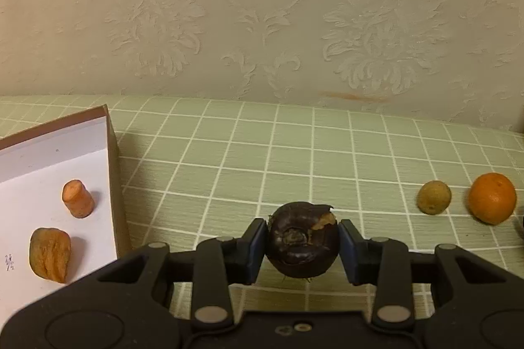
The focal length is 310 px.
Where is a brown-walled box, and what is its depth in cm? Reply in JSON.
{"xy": [44, 165], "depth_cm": 21.7}
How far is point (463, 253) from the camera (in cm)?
8.7
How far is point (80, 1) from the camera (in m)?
0.271
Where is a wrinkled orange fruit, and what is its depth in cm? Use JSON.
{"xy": [492, 196], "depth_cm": 20.3}
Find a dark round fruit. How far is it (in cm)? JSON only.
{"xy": [302, 237], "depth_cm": 13.2}
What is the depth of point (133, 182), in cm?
22.6
